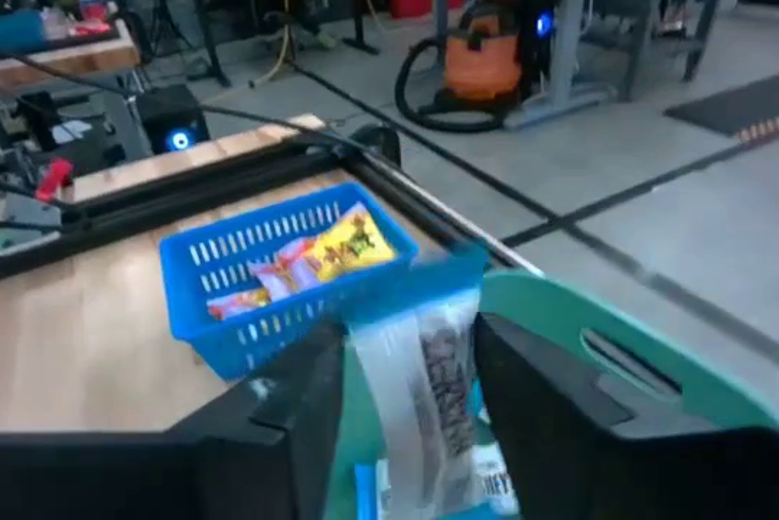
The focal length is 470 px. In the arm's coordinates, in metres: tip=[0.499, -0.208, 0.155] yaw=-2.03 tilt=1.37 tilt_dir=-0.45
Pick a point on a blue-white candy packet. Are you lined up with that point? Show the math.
Blue-white candy packet: at (433, 389)
Where the gripper would land if lowered vertically: (422, 337)
Error right in the picture ≈ 0.002 m
Error up in the picture ≈ -0.007 m
Picture right, in the arm's axes = (cos(yaw), sin(yaw)) = (cos(-2.03), sin(-2.03)) = (-0.443, -0.896)
Picture up, in the arm's axes = (-sin(yaw), cos(yaw)) = (0.896, -0.443)
Move = error right × picture right + error up × picture up = 0.002 × (-0.443, -0.896) + (-0.007) × (0.896, -0.443) = (-0.007, 0.001) m
Target = tip + move = (0.499, -0.208) + (-0.007, 0.001) = (0.492, -0.207) m
Distance to move = √((-0.007)² + 0.001²) = 0.007 m
Lined up (within 0.02 m)? 0.007 < 0.02, so yes
